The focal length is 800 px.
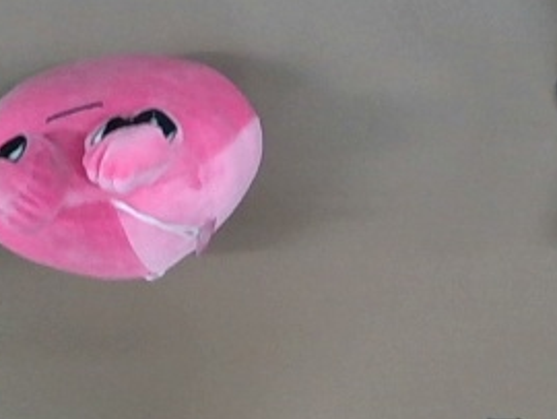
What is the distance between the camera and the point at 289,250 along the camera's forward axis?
2.050 feet

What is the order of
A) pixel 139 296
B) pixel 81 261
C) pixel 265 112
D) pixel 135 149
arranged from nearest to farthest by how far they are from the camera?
pixel 135 149, pixel 81 261, pixel 265 112, pixel 139 296

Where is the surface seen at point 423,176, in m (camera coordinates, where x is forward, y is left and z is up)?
(0.603, -0.111, 0.026)

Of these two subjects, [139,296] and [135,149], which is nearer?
[135,149]

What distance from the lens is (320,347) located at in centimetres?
65.0

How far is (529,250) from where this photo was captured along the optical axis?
2.034ft

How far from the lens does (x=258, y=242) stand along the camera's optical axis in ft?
2.046

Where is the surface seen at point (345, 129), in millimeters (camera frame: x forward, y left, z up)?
(594, -50, 61)

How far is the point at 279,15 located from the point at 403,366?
0.297 metres

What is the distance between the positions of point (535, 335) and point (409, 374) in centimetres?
10.6

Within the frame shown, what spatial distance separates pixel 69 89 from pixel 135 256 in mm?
108

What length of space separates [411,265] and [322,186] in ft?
0.310

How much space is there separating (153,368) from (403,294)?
8.24 inches

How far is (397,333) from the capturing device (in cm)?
64.5

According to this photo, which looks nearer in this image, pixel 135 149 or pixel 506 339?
pixel 135 149

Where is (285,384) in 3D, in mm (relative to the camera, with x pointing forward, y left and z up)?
(661, -6, -141)

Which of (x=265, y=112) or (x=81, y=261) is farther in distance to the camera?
(x=265, y=112)

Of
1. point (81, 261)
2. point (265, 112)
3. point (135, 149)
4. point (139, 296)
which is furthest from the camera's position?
point (139, 296)

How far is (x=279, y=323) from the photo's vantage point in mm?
644

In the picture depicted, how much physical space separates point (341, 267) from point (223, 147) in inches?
7.23

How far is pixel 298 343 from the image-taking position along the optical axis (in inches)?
25.57

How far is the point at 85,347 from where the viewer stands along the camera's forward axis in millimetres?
654

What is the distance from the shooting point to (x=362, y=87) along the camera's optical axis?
1.914 feet
